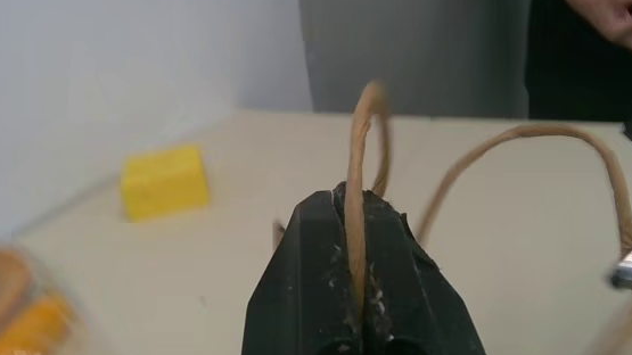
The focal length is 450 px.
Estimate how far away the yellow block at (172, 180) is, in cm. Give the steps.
Real size ≈ 9.9 cm
Edges: (121, 192), (204, 174)
Apparent size = √((204 - 121)² + (192 - 174)²) = 85 px
Depth = focal length · real size / apparent size = 450 · 9.9 / 85 = 52.4 cm
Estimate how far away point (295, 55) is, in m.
1.037
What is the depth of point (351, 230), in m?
0.072
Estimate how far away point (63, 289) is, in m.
0.436
